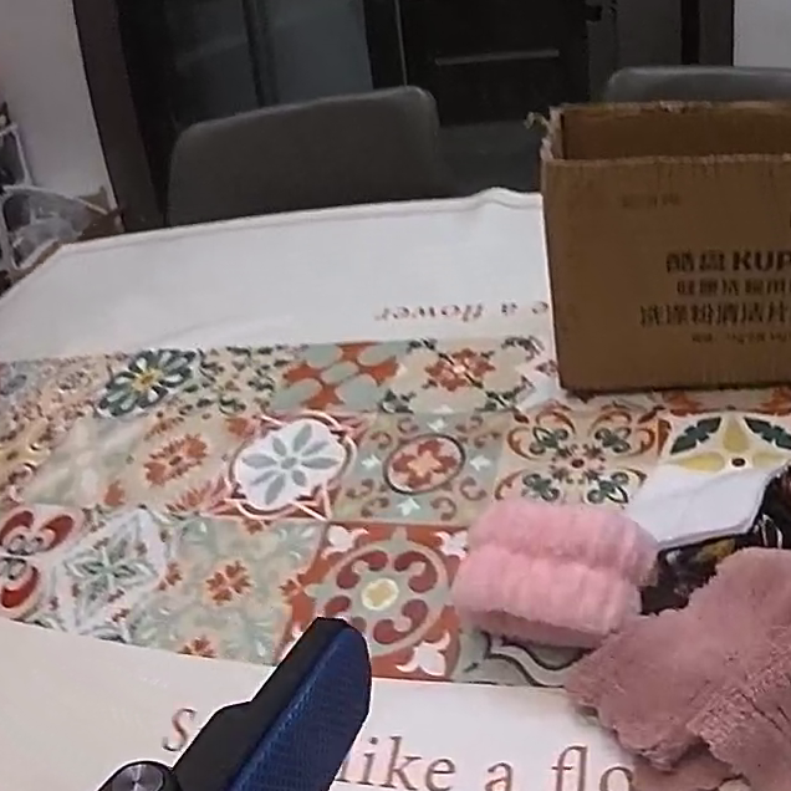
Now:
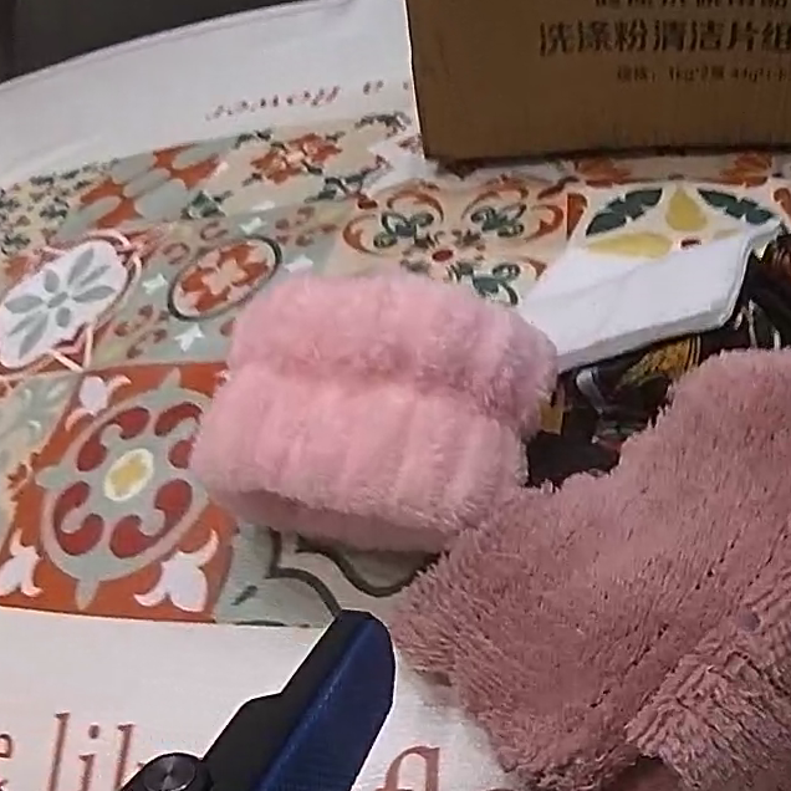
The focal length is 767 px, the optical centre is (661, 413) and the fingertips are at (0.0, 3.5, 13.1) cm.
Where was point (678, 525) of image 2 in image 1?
[716, 634]
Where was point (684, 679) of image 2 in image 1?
[713, 702]
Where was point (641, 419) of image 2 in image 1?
[701, 581]
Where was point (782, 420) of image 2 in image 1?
[770, 586]
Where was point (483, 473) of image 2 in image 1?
[620, 607]
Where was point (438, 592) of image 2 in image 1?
[596, 664]
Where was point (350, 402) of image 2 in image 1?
[553, 569]
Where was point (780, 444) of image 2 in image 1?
[768, 597]
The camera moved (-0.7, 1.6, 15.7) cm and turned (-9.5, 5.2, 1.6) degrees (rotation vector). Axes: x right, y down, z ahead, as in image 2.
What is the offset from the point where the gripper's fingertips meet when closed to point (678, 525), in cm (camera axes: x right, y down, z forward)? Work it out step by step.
In image 1: (716, 634)
Lens distortion: too large to triangulate
Depth by eye ≈ 14.3 cm
Right of the camera = (x - centre x) * depth / focal length = (678 - 661) * 14.3 / 767 = 0.3 cm
Down from the camera = (y - centre y) * depth / focal length = (525 - 413) * 14.3 / 767 = 2.1 cm
From the fingertips = (right, down, depth) - fingertips = (0.3, 2.1, 14.3) - (0.0, 3.5, 13.1) = (0.3, -1.4, 1.2) cm
Is that point where the fingertips would close? no
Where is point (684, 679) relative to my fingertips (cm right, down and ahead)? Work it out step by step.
In image 1: (713, 702)
Lens distortion: too large to triangulate
Depth by eye ≈ 11.7 cm
Right of the camera ≈ 0.4 cm
Down from the camera ≈ 4.2 cm
From the fingertips = (right, down, depth) - fingertips = (0.4, 4.2, 11.7) - (0.0, 3.5, 13.1) = (0.4, 0.7, -1.4) cm
Is that point where the fingertips would close? yes
